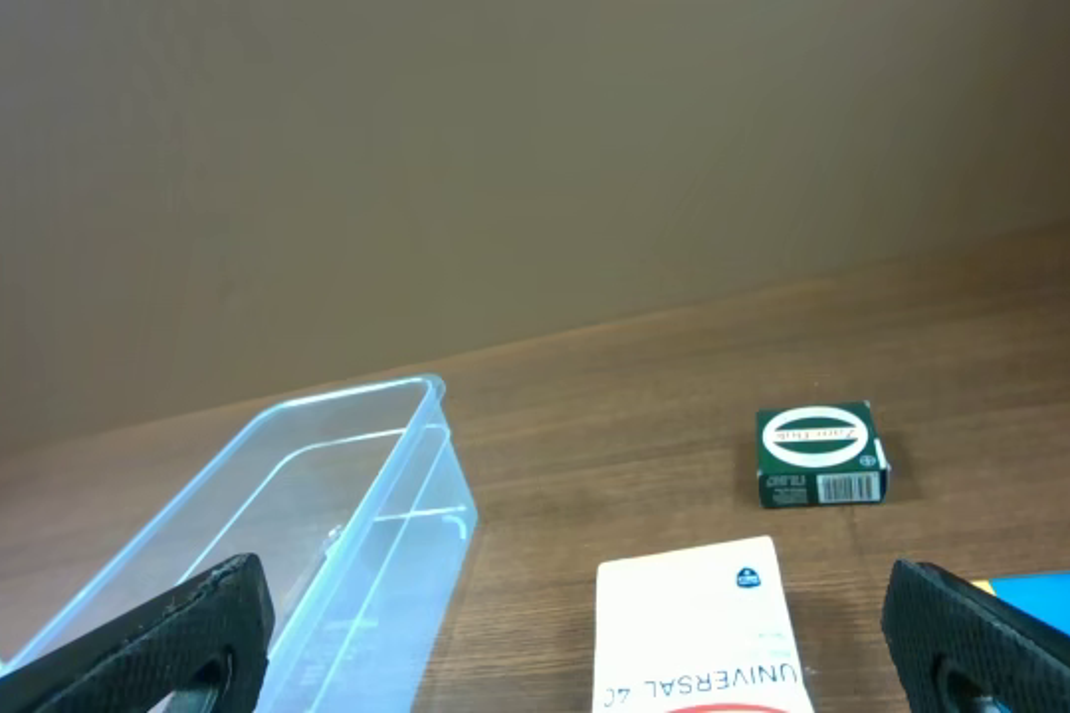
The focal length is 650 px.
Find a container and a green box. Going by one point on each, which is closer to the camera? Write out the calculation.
Container: pixel (333, 494), depth ≈ 42.1 cm
Green box: pixel (823, 458), depth ≈ 34.5 cm
Depths: 34.5 < 42.1
Closer: green box
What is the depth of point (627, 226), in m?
0.584
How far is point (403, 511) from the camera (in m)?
0.319
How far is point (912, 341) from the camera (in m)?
0.466
